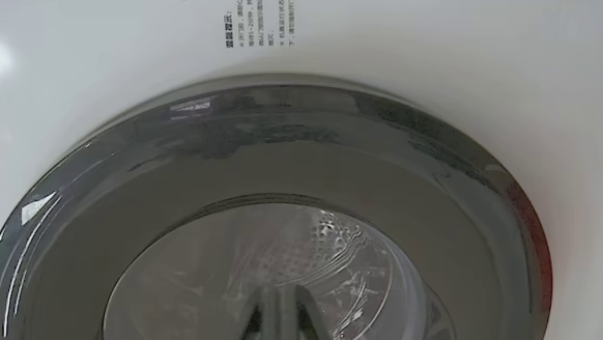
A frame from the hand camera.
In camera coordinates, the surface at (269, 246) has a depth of 48 centimeters.
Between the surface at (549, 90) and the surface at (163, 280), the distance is 37 centimeters.
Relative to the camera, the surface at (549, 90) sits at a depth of 44 centimeters.
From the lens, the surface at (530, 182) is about 46 centimeters away.
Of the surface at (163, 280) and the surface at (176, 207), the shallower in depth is the surface at (176, 207).
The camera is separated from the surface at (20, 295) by 39 centimeters.
